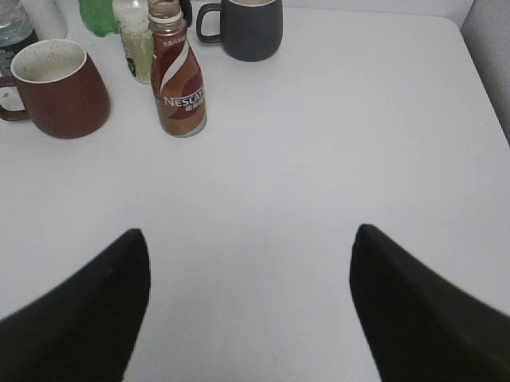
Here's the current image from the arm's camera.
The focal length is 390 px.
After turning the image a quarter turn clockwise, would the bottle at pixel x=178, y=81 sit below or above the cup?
below
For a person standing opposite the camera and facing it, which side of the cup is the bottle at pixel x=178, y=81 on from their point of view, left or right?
left
